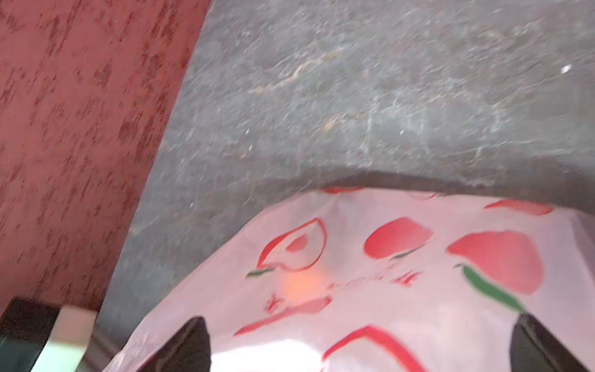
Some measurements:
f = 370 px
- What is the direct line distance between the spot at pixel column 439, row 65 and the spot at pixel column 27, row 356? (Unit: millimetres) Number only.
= 396
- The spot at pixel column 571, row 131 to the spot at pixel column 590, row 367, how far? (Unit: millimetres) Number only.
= 197
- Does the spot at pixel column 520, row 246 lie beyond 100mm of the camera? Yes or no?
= Yes
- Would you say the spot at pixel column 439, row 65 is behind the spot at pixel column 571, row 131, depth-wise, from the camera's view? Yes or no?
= Yes
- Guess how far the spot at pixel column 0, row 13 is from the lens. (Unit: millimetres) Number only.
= 604
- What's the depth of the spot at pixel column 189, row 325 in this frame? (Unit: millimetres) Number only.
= 101
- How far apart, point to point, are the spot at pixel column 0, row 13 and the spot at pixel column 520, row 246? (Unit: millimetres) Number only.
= 748
